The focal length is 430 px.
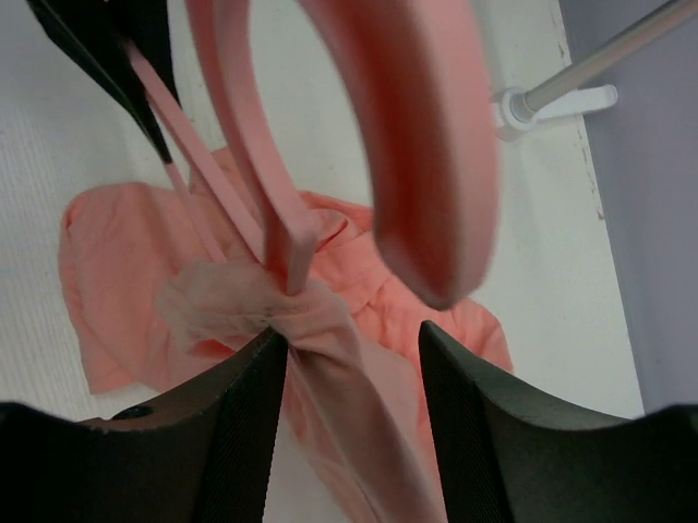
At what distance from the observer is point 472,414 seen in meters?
0.080

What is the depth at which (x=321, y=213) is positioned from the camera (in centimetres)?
37.0

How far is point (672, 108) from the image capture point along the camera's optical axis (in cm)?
52.3

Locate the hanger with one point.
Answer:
(219, 184)

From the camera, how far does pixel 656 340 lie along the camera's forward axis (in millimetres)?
599

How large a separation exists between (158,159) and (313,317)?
29.6 centimetres

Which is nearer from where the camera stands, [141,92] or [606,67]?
[141,92]

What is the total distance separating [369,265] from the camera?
372 millimetres

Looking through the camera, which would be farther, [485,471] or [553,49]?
[553,49]

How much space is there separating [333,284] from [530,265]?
28.4 cm

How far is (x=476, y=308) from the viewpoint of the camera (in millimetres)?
464

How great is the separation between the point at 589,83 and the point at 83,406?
0.700 metres

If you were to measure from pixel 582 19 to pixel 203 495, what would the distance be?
0.734 metres

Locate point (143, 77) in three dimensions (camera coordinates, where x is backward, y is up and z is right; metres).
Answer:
(-0.169, 0.076, -0.085)

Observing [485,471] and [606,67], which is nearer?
[485,471]

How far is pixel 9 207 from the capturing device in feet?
1.032

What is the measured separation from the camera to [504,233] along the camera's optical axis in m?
0.512

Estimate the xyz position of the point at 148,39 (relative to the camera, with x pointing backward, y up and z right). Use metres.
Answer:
(-0.172, 0.093, -0.085)
